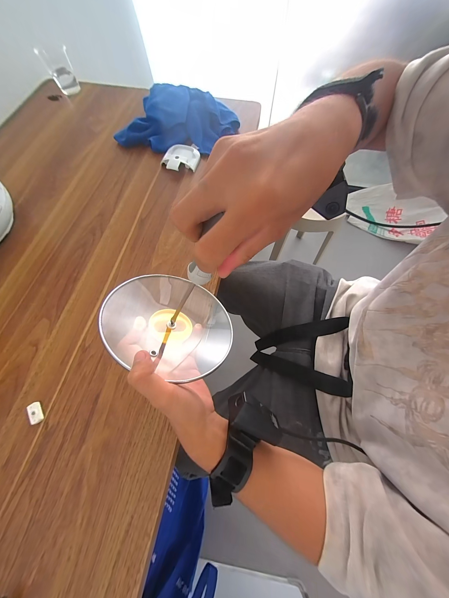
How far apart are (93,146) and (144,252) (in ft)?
1.075

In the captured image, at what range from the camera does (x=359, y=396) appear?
0.994 feet

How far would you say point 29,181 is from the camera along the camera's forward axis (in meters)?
0.423

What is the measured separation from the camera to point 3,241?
0.380m

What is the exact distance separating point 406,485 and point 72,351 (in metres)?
0.429

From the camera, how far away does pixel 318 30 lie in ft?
2.413

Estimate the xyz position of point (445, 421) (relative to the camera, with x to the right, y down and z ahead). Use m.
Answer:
(0.199, 0.110, 0.183)

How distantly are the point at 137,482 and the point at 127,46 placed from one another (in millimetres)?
1620

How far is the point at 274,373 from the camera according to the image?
464 millimetres

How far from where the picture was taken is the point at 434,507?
175mm

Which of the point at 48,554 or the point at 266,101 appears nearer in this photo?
the point at 48,554

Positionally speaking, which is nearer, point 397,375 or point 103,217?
point 397,375

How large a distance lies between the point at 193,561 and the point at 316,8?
1.752 meters

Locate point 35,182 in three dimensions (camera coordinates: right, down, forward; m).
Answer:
(-0.389, -0.240, 0.422)

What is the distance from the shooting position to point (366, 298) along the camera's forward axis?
340 millimetres

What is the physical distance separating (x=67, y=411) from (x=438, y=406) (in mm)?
422

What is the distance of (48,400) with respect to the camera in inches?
11.05

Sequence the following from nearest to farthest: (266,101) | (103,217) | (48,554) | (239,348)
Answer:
(48,554), (103,217), (239,348), (266,101)

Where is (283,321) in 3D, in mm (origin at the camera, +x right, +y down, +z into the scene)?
(140, 53, 481)

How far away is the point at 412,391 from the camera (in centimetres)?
22.6

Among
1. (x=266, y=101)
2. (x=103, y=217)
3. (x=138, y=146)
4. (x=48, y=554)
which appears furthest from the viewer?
(x=266, y=101)

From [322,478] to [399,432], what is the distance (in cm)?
10.5

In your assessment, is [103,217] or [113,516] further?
[103,217]
